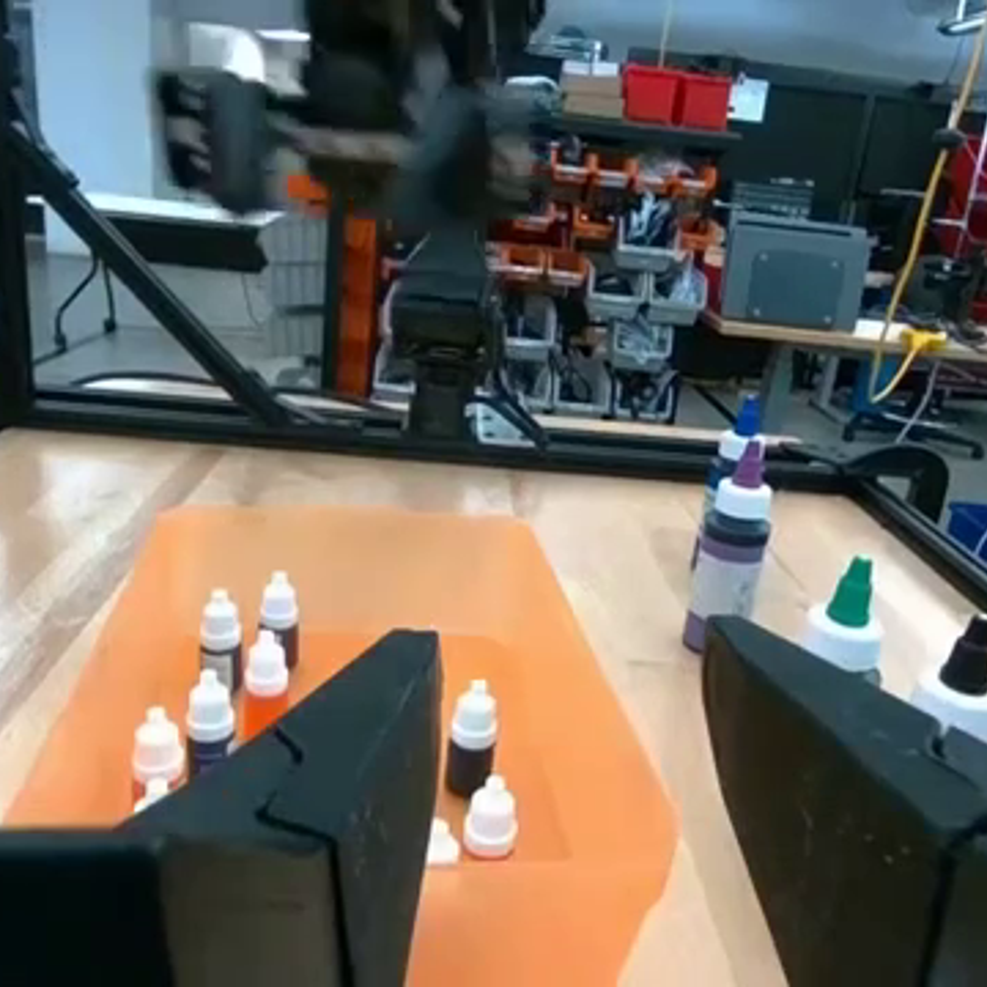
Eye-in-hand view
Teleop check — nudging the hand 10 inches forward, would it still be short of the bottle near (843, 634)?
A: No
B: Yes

A: No

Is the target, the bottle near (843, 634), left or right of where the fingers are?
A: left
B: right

B: right

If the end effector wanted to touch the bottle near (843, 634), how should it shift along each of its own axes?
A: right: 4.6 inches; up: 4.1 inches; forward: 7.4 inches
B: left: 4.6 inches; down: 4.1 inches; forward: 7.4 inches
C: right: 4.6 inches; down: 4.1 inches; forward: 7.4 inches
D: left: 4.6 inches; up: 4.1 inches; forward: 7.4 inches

C: right: 4.6 inches; down: 4.1 inches; forward: 7.4 inches

